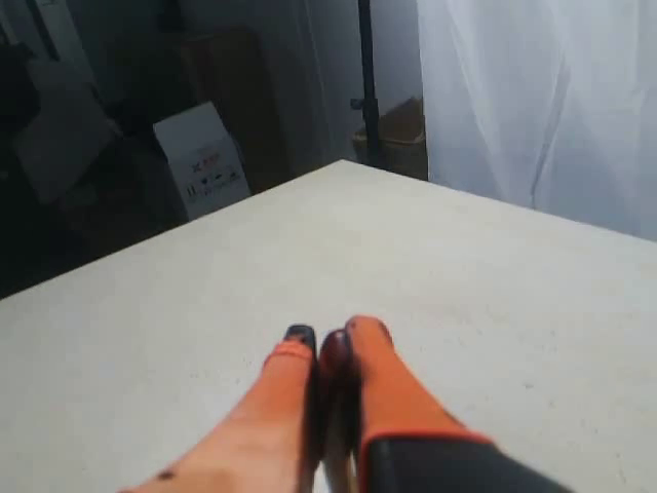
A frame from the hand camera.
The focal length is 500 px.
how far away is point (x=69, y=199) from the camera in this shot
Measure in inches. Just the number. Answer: 55.6
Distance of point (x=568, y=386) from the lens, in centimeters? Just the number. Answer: 34.0
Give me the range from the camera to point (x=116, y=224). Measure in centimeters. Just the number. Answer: 152.0
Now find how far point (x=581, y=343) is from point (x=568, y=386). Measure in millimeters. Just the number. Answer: 46
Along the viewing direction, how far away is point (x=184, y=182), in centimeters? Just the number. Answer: 137.3
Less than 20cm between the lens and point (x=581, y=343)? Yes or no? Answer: no
